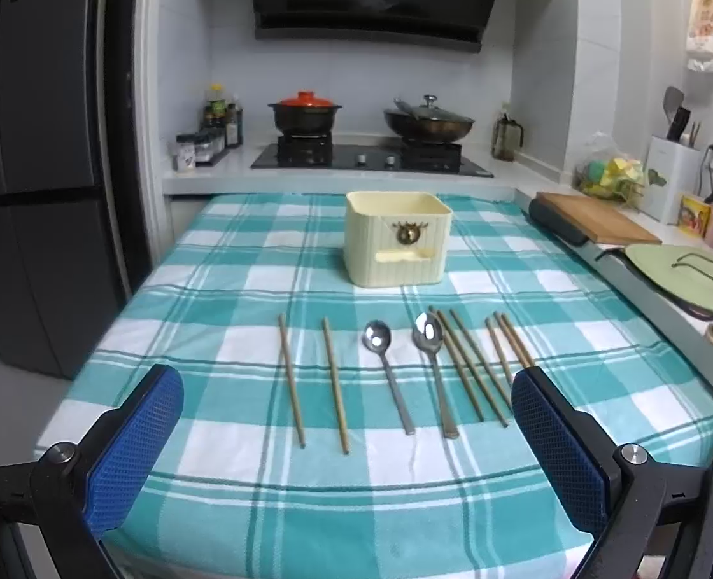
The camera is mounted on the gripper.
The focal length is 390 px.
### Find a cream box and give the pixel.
(398,238)

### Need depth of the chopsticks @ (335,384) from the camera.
43.2 cm

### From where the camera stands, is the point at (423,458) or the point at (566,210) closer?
the point at (423,458)

